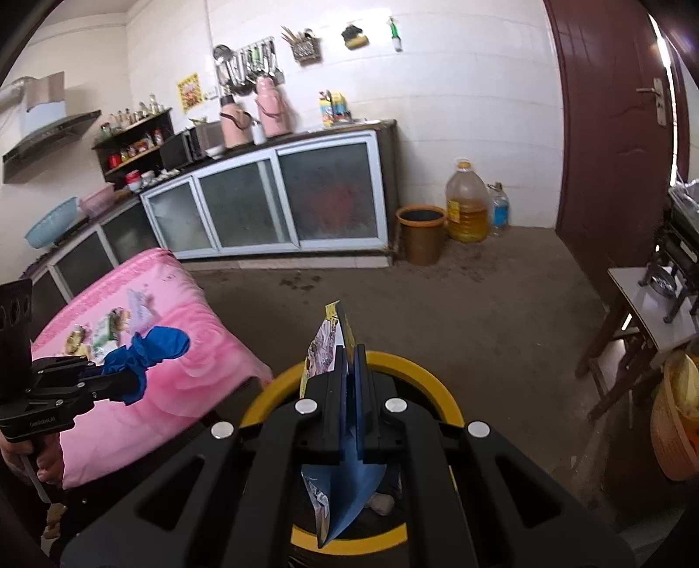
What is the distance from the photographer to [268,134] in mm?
1433

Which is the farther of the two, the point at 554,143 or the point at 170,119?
the point at 170,119

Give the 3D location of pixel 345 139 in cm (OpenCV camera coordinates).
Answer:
(-1.8, -64.5, 107.0)

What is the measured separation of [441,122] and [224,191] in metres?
1.365

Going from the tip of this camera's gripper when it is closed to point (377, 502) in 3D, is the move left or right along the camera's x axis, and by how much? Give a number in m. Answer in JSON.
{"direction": "right", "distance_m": 0.047}

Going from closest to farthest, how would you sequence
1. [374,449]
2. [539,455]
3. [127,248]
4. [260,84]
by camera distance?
[374,449], [539,455], [260,84], [127,248]

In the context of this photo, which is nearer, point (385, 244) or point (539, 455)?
point (539, 455)

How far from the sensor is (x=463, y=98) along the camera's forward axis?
4.045ft

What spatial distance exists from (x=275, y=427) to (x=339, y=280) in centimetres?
133.4

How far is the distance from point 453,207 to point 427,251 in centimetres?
39.0

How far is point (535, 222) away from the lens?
1.552m

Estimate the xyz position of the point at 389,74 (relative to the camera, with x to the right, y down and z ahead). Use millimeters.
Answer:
(238, -1278, 1249)

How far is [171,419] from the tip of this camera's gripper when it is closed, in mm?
303

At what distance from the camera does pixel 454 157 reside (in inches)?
58.26

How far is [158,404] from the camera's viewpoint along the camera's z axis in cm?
26.7

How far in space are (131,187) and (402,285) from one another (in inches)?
96.60

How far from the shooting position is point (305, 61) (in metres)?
1.277

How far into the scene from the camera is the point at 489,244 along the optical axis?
1481 mm

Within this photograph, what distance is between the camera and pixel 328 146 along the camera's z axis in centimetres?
110.8

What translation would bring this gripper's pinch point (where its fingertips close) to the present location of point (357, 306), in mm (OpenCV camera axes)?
(34, 67, 1080)

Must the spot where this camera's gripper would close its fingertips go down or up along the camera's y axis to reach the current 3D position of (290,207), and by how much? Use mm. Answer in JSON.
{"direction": "up", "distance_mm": 438}

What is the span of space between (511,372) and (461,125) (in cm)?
141.2

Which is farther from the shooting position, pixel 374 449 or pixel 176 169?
pixel 176 169

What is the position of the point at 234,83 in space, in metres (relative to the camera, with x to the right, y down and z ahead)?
(-0.836, -1.454, 1.398)

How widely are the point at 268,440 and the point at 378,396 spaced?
42 mm

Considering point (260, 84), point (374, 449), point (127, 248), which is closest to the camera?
point (374, 449)

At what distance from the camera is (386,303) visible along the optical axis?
120.5 centimetres
